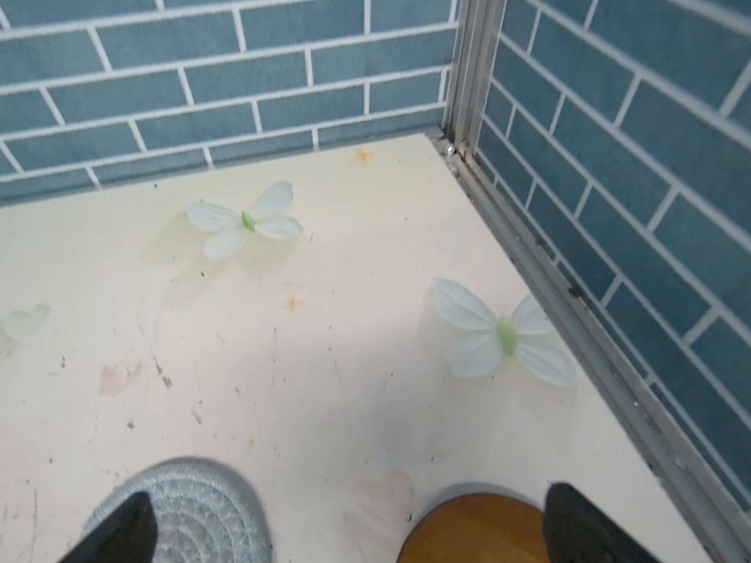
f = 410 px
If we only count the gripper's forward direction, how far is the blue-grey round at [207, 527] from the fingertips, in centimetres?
8.0
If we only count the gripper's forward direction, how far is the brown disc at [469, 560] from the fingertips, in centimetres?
6.1
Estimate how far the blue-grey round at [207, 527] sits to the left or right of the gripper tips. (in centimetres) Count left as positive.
7.6
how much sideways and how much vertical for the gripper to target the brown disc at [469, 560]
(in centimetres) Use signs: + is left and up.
(-6.4, -12.6)
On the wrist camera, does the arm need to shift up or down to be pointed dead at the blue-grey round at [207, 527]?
down
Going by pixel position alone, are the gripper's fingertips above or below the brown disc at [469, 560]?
above
